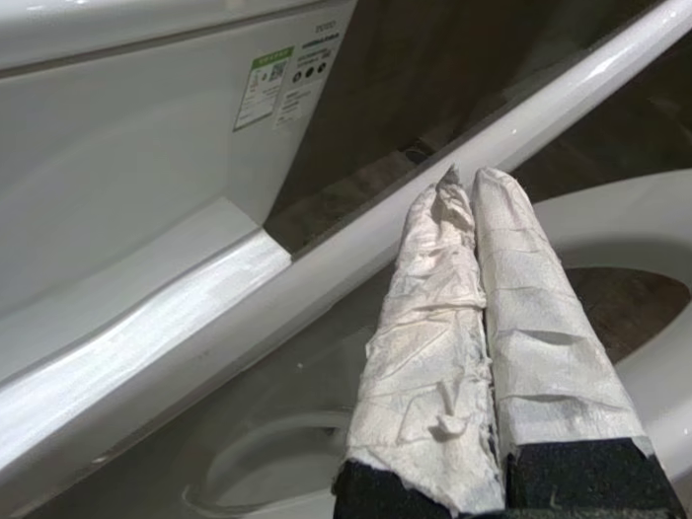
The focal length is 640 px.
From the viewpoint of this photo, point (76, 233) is 18.1 inches away.
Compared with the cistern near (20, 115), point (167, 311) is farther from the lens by 10.0 inches.
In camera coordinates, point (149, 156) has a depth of 18.3 inches.
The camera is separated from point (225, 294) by 24.7 inches.
